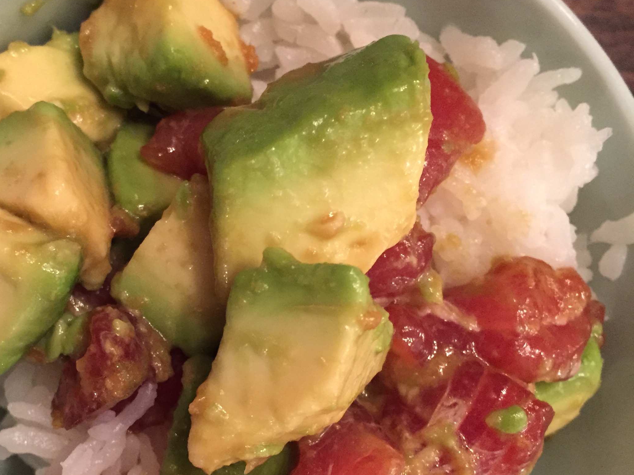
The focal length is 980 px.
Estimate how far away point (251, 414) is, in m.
0.126
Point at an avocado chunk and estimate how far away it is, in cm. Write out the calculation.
Position in the image: (322, 162)
Opposite edges: (215, 256), (427, 67)
Size in the image = sqrt((427 - 215)^2 + (256 - 67)^2) = 284 px
Physical size ≈ 3.7 cm
Depth = focal length * physical size / size in the image = 980 * 3.7 / 284 = 12.8 cm
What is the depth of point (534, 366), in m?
0.149
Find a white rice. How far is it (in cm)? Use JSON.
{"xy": [463, 253], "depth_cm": 16.3}
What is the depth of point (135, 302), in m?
0.140
